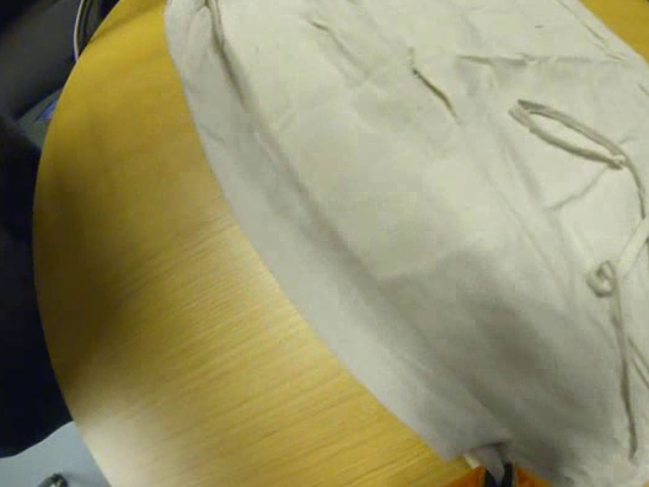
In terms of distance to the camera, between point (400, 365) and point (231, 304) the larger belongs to point (231, 304).
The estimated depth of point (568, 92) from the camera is 23.6 cm.
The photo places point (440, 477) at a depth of 16.0 cm.
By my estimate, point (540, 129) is 22.3 cm from the camera.
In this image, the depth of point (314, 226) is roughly 21.7 cm.
